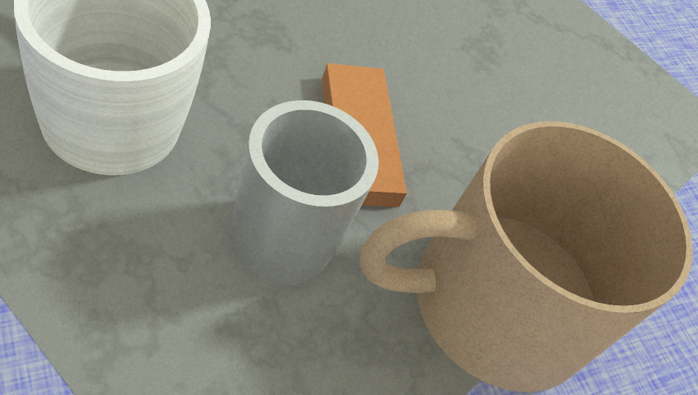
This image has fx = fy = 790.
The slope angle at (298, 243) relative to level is 88°.
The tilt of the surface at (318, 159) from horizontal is 88°.
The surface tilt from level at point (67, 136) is 83°.
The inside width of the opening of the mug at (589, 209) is 8.1 cm.
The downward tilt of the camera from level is 52°.
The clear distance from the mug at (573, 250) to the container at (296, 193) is 1.0 cm.
